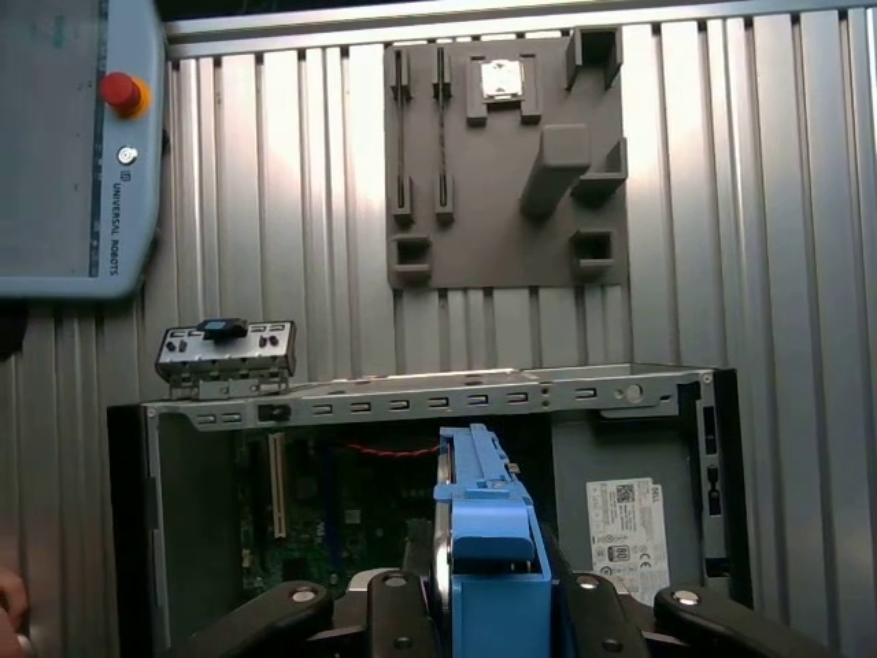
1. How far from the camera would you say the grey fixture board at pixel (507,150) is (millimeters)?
472 mm
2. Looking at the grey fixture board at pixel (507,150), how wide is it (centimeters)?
20 cm
